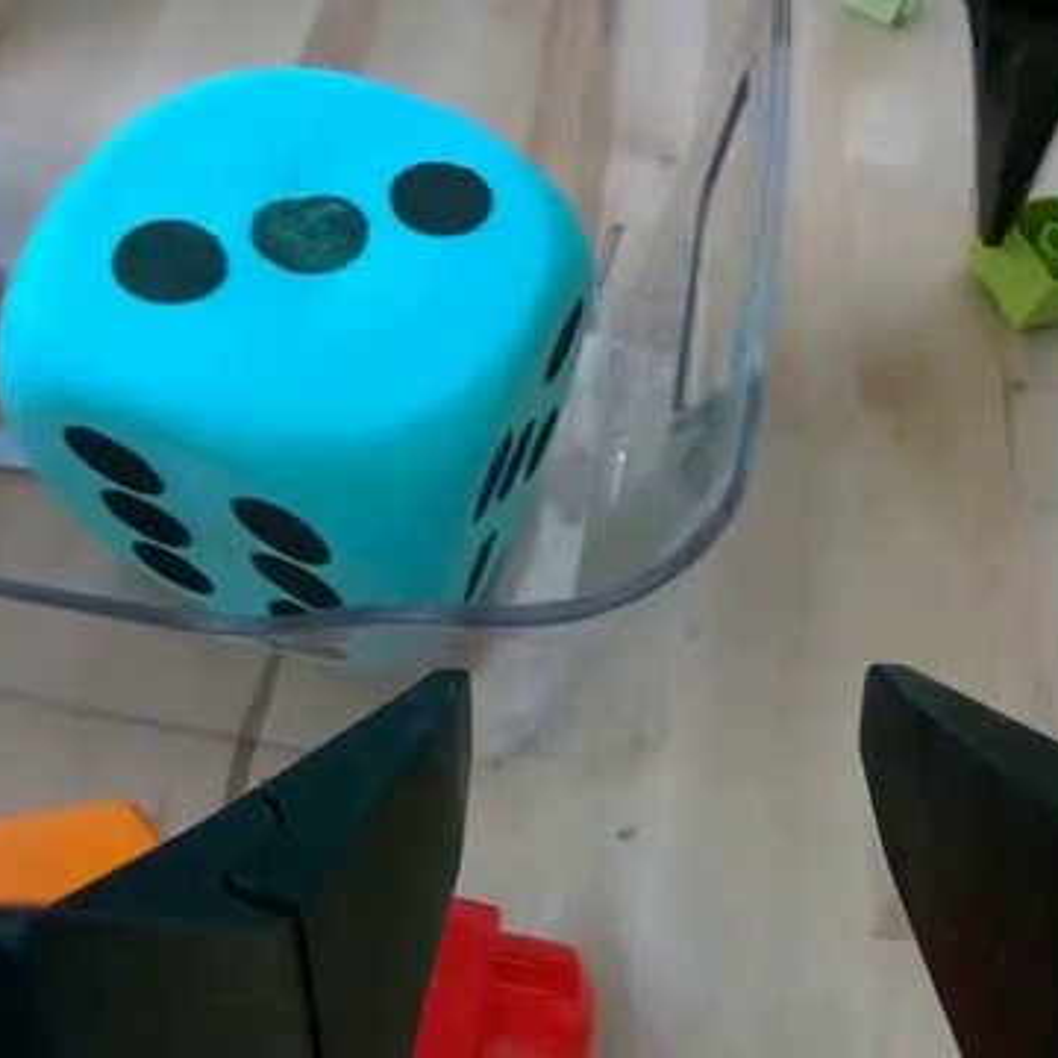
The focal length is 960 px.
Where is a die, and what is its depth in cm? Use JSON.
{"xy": [298, 304], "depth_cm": 14.1}
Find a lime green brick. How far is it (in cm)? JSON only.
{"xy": [1056, 274], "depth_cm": 27.6}
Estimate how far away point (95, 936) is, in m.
0.04
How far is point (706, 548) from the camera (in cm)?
22.5
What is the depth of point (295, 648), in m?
0.20
